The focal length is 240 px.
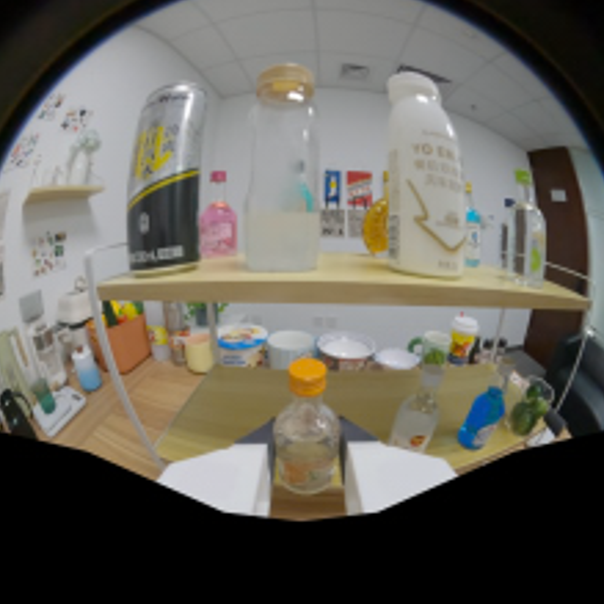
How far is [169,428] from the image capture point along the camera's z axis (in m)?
0.21

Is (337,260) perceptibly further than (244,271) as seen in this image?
Yes

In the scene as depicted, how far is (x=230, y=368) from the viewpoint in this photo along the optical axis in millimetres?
344

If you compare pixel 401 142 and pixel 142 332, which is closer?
pixel 401 142

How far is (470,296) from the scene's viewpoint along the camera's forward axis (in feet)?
0.34

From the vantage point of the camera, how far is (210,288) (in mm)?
113

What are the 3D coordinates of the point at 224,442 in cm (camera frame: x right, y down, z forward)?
(-7.7, 14.0, 20.1)

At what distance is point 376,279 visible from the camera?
0.11 m

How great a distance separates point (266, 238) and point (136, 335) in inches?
25.79

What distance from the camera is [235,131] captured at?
1.66 m

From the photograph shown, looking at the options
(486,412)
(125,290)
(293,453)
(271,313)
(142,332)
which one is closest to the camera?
(293,453)

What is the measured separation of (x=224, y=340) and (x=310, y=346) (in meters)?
0.21

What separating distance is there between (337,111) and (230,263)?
215.8 cm

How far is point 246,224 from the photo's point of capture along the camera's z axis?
0.424 ft

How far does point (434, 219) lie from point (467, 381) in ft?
0.96

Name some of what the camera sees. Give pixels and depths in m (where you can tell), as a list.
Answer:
- wooden shelf (337, 285): 0.109 m
- black-and-silver can (166, 177): 0.115 m
- small clear bottle (307, 434)
- large white jug (426, 177): 0.106 m
- wooden worktop (213, 404): 0.261 m
- small pink bottle (219, 224): 0.229 m

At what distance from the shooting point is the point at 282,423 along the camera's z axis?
4.03 inches

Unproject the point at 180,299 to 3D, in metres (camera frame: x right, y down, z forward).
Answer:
(-0.064, -0.002, 0.117)
